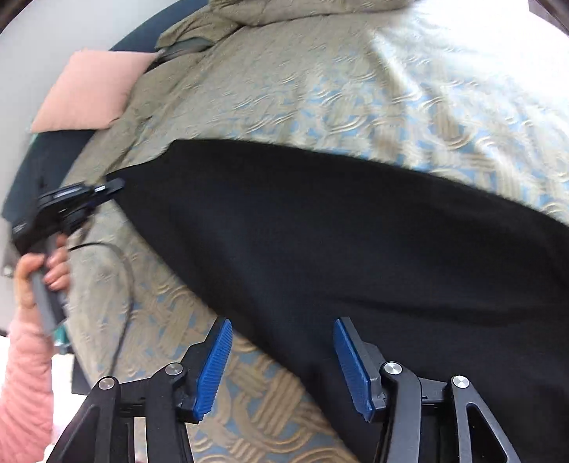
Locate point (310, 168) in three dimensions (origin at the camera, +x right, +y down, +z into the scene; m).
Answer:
(0.023, -0.054, 0.204)

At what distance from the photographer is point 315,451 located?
102 mm

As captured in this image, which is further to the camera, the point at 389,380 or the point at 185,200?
the point at 185,200

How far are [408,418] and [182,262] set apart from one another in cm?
22.0

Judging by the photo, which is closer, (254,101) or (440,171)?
(440,171)

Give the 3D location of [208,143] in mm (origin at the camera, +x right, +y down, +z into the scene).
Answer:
(-98, -116, 292)

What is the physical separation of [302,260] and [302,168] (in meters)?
0.086

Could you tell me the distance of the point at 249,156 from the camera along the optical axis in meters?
0.245

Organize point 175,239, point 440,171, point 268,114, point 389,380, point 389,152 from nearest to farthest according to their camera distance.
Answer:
point 389,380
point 440,171
point 389,152
point 175,239
point 268,114

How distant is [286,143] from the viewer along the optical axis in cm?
24.0

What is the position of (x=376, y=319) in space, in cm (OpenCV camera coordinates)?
(5.5, 5.1, 13.0)

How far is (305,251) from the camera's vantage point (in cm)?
17.0

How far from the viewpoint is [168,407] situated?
4.8cm

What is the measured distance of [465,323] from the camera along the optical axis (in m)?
0.105

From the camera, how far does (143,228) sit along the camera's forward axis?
275 mm

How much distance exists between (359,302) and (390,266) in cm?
3.0

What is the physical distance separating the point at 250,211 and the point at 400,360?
164 mm

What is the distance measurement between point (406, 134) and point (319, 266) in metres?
0.141

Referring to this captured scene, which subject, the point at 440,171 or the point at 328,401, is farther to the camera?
the point at 440,171

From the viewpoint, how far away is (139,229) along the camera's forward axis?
281mm

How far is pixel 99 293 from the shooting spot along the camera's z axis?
287 mm

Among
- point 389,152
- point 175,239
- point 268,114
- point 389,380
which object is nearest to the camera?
point 389,380

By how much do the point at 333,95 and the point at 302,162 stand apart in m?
0.114
